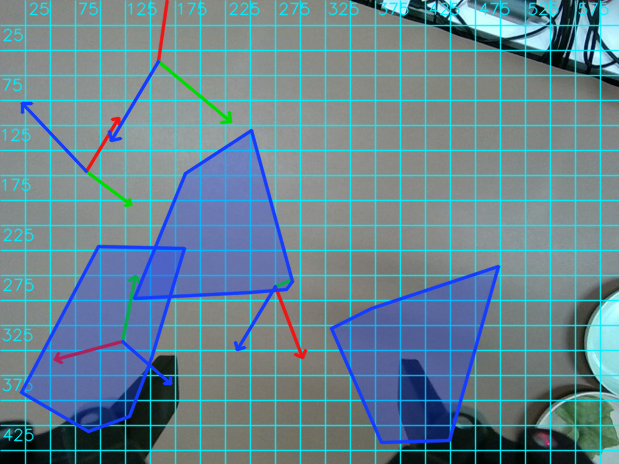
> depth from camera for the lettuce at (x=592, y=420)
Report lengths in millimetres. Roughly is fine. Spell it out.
six hundred seventeen millimetres
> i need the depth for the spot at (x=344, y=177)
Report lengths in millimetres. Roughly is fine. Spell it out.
five hundred ninety-eight millimetres
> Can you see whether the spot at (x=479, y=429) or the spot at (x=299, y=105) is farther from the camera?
the spot at (x=299, y=105)
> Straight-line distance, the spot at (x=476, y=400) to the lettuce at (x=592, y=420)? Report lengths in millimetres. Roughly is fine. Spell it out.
one hundred ninety-one millimetres
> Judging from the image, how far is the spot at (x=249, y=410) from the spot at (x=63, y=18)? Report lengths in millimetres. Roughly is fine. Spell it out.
six hundred ninety-two millimetres
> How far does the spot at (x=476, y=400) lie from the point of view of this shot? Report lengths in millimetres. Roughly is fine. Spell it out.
six hundred twenty-five millimetres
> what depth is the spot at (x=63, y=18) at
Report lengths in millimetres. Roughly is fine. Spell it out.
five hundred seventy-eight millimetres
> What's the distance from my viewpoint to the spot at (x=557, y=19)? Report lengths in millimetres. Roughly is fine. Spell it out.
five hundred eighty millimetres
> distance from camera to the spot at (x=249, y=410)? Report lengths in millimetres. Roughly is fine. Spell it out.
six hundred twenty-seven millimetres
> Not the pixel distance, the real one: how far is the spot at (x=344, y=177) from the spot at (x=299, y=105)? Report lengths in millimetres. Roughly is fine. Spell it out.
one hundred thirty-three millimetres
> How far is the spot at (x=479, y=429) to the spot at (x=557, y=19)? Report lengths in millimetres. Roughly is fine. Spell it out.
seven hundred two millimetres
